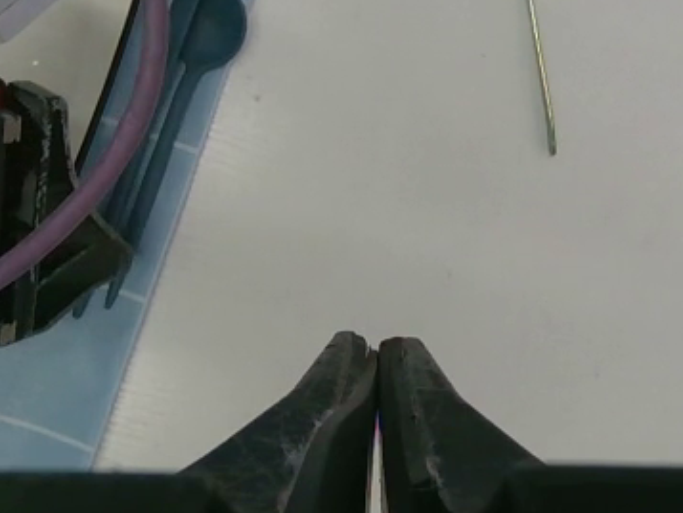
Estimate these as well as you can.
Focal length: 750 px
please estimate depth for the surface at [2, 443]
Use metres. Estimated at 0.397 metres.
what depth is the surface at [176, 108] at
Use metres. Its depth is about 0.391 metres.
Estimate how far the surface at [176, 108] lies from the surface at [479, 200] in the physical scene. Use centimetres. Around 17.4 centimetres, point to point.
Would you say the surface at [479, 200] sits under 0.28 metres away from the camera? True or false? False.
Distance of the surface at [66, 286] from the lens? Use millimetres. 335 millimetres from the camera.
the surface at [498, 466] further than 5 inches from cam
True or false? False.
